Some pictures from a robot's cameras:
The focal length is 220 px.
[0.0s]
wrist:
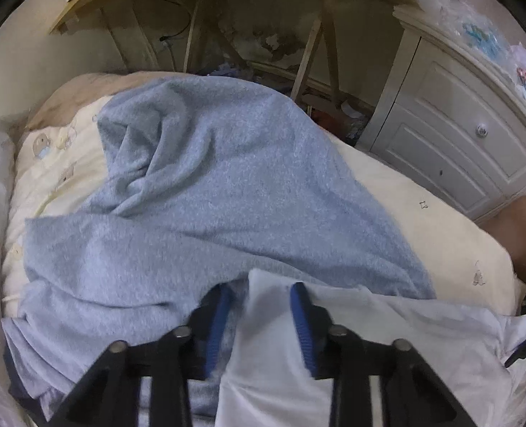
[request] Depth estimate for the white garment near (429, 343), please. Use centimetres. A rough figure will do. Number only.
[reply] 11
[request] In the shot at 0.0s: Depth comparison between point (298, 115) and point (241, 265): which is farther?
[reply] point (298, 115)
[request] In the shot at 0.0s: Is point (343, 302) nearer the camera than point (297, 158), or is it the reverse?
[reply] point (343, 302)
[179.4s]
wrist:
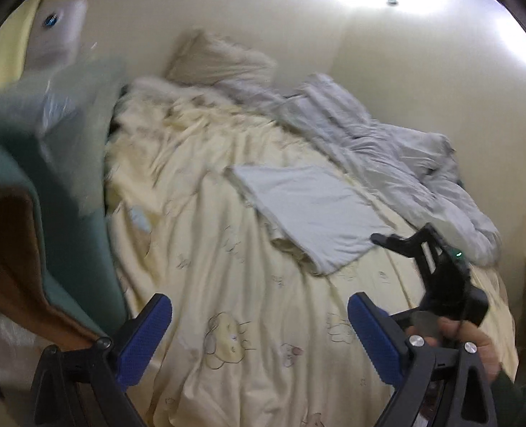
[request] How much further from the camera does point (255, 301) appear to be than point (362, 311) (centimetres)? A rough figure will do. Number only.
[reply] 15
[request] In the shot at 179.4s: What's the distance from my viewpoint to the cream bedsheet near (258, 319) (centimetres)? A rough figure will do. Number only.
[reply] 23
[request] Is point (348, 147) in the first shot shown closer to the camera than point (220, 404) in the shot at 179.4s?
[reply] no
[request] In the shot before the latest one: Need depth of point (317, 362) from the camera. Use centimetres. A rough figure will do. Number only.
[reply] 6
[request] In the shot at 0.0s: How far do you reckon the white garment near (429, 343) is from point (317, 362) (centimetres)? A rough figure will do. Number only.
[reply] 13
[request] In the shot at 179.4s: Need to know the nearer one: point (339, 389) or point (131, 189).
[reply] point (339, 389)
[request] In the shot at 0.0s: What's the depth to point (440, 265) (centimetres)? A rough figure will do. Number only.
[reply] 14
